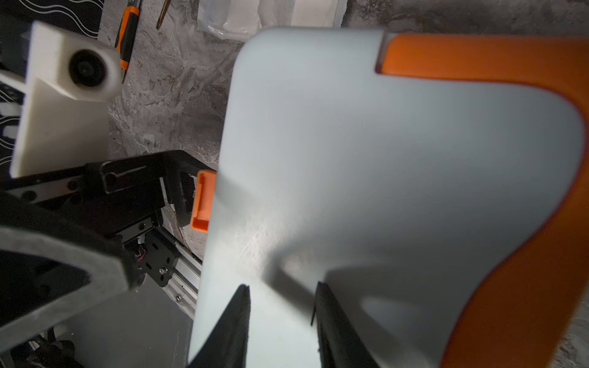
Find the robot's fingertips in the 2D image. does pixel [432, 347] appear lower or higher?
lower

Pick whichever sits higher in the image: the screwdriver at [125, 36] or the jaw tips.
the screwdriver at [125, 36]

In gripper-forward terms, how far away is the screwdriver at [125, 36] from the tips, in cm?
32.9

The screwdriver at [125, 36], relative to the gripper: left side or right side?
left

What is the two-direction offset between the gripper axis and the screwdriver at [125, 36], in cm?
left by 26.0, up by 13.3

